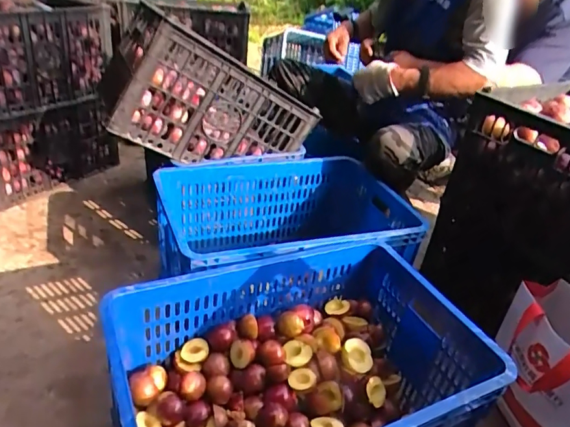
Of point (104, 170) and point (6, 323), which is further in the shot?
point (104, 170)

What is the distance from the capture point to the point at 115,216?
1390 millimetres

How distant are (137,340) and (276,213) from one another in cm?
58.0

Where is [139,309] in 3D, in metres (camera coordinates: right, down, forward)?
(-0.233, 0.153, 0.725)

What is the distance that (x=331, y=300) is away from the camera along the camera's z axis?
919 mm

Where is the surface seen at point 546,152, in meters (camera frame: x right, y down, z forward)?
(0.523, -0.123, 0.904)

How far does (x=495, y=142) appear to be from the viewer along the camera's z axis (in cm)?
100.0

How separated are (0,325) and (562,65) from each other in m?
1.613

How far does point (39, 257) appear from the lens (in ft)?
3.892

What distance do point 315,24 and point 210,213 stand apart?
1.832 meters

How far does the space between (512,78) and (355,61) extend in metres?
1.179

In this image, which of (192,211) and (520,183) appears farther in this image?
(192,211)

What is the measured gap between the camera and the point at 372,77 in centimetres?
118.1

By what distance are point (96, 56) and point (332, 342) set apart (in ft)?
3.436

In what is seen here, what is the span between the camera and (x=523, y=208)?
3.247 feet

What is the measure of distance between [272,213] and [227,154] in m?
0.205

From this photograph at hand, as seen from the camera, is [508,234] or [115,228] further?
[115,228]

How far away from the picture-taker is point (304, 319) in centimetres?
83.6

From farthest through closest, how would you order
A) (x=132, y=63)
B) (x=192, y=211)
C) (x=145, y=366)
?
(x=192, y=211)
(x=132, y=63)
(x=145, y=366)

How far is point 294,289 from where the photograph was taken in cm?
87.7

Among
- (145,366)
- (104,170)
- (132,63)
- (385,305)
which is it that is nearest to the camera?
(145,366)

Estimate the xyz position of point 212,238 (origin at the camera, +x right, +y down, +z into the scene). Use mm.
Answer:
(-192, 66, 1200)

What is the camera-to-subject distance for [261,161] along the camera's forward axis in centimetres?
116.3
